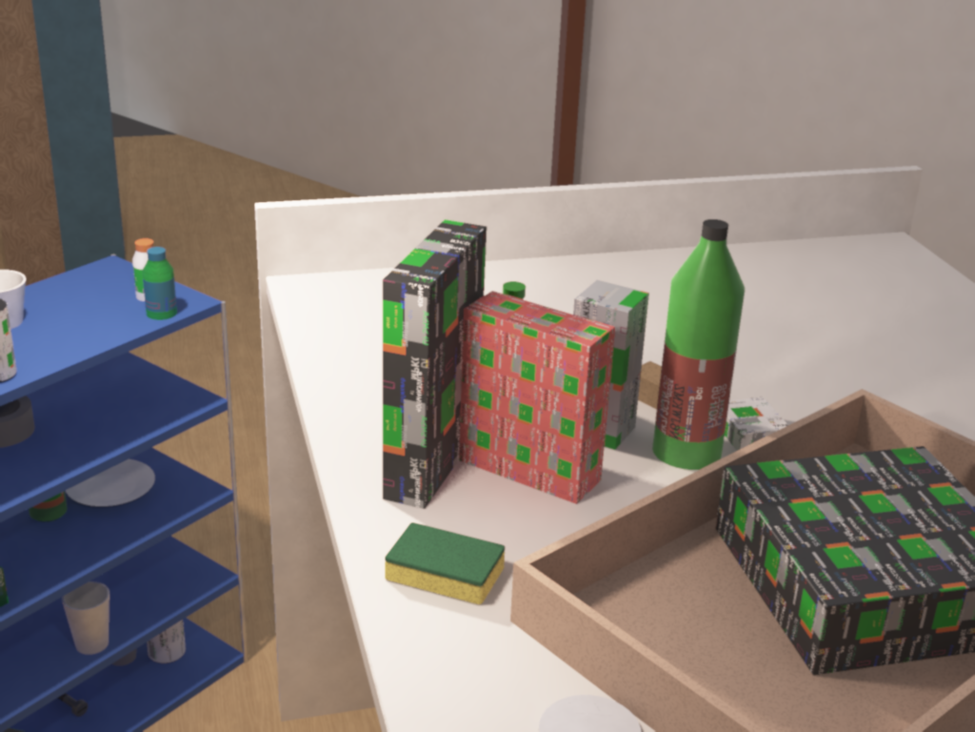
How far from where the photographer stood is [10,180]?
3987 millimetres

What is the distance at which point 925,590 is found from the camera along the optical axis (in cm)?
130.0

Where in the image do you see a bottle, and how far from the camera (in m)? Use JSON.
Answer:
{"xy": [699, 354], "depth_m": 1.572}

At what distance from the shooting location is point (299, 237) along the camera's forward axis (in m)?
2.092

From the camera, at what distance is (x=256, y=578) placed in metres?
2.938

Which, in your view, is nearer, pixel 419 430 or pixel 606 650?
pixel 606 650

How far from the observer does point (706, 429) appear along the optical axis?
1622mm

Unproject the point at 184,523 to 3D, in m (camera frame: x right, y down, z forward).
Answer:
(-0.554, 0.288, 2.416)

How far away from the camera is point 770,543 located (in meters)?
1.386

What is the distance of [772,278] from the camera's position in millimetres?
2175

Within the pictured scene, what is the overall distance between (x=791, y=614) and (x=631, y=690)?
207mm

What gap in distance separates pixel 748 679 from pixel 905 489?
0.308 m

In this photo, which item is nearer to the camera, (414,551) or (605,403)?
(414,551)

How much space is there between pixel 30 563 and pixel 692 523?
128.4cm

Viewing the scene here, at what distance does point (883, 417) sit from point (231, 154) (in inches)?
162.55

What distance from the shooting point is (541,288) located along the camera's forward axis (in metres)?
2.108

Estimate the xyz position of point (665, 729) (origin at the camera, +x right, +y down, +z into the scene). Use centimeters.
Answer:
(16.5, 33.8, 122.9)

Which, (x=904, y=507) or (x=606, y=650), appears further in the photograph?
(x=904, y=507)
